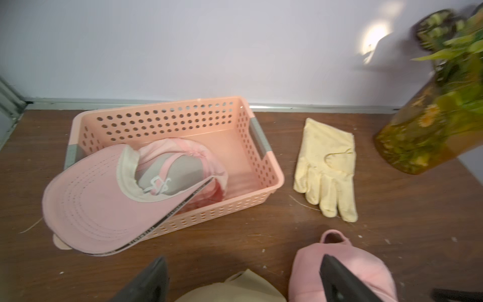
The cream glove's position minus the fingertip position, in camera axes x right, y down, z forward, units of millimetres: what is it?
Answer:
(189, -32, 292)
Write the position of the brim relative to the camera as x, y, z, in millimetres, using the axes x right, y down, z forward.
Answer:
(-167, 63, 198)
